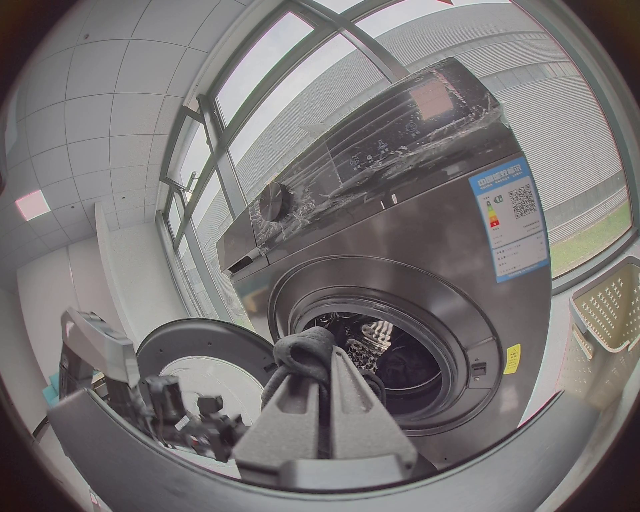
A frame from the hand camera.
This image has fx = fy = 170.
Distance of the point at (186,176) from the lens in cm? 202.3 centimeters
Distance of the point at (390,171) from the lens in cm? 15.1 centimeters
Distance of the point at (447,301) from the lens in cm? 16.5 centimeters
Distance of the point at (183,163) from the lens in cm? 201.2 centimeters
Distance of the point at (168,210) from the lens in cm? 280.4 centimeters
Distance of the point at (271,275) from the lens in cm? 31.5 centimeters
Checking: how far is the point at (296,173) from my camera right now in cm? 22.4 centimeters
